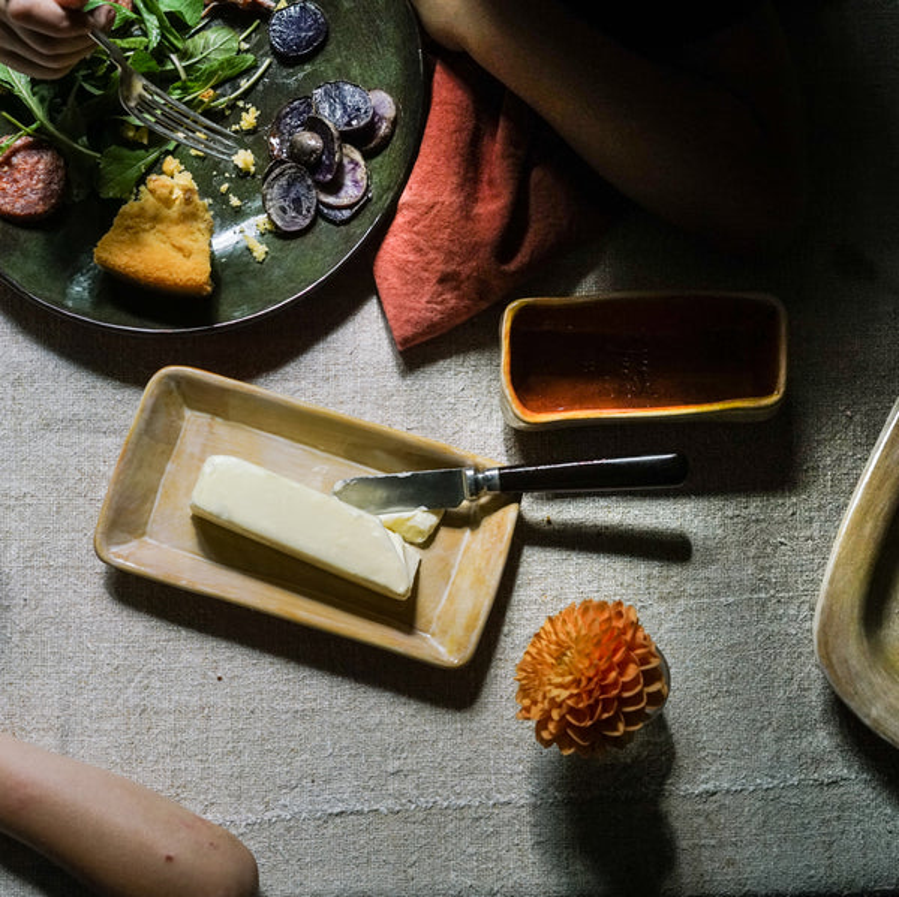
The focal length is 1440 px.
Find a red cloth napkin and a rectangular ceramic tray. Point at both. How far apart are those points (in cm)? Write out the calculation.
Red cloth napkin: pixel (477, 204), depth ≈ 73.9 cm
Rectangular ceramic tray: pixel (316, 463), depth ≈ 73.8 cm
Offset across the image ≈ 15.6 cm
Depth offset = 73.9 − 73.8 = 0.1 cm
Distance = √(offset across the image² + depth offset²) = √(15.6² + 0.1²) = 15.6 cm
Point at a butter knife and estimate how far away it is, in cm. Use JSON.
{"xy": [507, 482], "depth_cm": 70.2}
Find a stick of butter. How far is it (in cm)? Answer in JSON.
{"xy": [304, 524], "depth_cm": 70.2}
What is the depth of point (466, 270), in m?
0.73
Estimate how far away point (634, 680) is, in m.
0.65
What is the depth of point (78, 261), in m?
0.73
